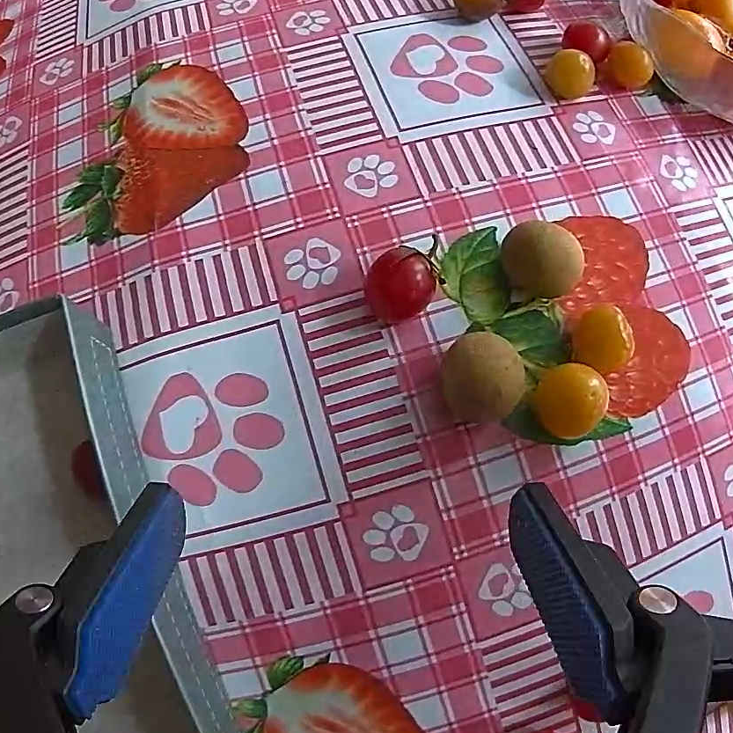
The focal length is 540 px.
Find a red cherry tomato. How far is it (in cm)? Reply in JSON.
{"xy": [399, 285], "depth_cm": 16.3}
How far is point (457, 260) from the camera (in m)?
0.183
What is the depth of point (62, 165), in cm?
20.5
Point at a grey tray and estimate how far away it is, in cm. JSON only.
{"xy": [104, 380], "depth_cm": 15.6}
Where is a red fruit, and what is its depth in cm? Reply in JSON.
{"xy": [86, 470], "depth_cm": 15.3}
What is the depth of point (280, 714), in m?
0.147
